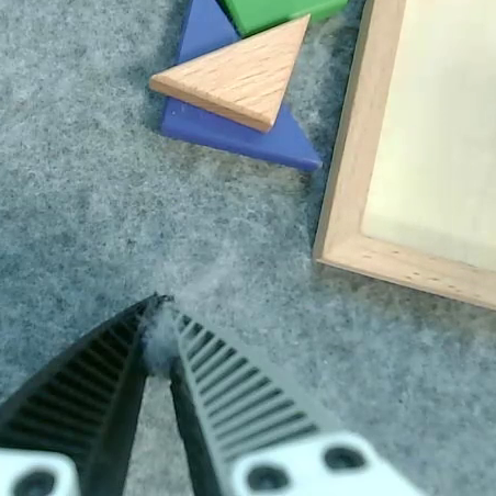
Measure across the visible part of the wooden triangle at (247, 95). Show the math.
Real span: about 2.4 cm
Edges: (228, 46), (260, 129)
Span in pixels = sqrt((260 - 228)^2 + (129 - 46)^2) = 89 px
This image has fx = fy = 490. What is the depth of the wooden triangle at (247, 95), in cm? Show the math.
Depth = focal length * real span / span in pixels = 490 * 2.4 / 89 = 13.2 cm
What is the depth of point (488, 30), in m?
0.158
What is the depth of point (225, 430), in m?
0.082
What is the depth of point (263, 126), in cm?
13.4
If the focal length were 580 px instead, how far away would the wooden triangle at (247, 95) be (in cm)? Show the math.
Depth = focal length * real span / span in pixels = 580 * 2.4 / 89 = 15.6 cm
